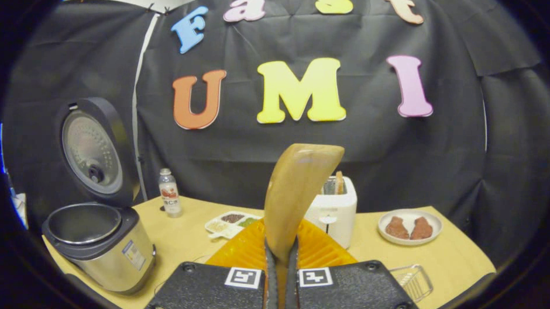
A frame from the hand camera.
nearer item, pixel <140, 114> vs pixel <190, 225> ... pixel <190, 225>
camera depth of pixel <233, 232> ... 49.5 cm
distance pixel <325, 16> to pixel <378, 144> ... 72.3 cm
